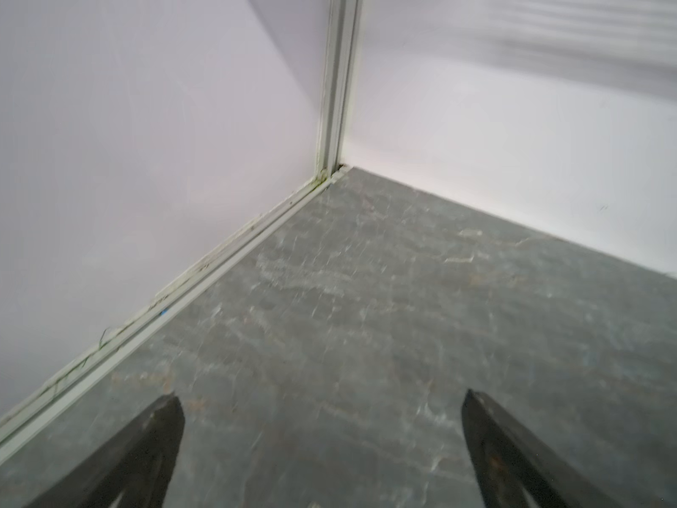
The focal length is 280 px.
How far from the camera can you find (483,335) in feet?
0.89

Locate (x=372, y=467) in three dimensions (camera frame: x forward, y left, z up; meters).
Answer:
(0.182, -0.021, -0.124)

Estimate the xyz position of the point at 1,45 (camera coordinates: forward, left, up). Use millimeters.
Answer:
(139, 183, 106)

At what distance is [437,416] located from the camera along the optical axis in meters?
0.21

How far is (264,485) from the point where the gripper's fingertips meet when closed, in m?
0.11

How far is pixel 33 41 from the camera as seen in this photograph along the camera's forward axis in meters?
0.15

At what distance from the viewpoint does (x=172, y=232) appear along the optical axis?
28.6cm

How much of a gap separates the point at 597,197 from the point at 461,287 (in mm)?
252

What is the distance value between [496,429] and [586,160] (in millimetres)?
446

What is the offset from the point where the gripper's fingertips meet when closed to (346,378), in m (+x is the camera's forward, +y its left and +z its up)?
(0.127, -0.013, -0.039)

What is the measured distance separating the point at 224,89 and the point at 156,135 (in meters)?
0.09

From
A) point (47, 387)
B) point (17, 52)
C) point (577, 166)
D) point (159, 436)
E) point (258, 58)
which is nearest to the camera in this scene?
point (159, 436)

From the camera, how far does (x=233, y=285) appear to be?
27.1 centimetres

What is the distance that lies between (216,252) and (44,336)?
0.17 meters

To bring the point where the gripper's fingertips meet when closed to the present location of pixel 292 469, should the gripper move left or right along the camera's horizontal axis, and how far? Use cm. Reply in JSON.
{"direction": "left", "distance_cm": 2.1}

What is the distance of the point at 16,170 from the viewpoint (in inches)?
6.38

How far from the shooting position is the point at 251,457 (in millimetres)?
175

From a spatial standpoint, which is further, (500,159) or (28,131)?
(500,159)

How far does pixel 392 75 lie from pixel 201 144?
0.30m

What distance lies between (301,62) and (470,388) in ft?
1.32

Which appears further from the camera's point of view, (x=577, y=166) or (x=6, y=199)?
(x=577, y=166)

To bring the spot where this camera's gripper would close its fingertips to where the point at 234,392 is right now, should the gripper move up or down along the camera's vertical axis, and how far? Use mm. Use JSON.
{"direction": "down", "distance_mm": 43}

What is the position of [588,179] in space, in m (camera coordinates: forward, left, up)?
(0.397, -0.324, 0.091)

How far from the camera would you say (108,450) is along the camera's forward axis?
0.229ft

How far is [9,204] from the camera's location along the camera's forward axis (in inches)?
6.47

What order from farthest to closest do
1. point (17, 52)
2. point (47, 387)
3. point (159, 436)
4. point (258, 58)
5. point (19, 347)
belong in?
point (258, 58) > point (47, 387) > point (19, 347) > point (17, 52) > point (159, 436)

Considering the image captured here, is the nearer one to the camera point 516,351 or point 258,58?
point 516,351
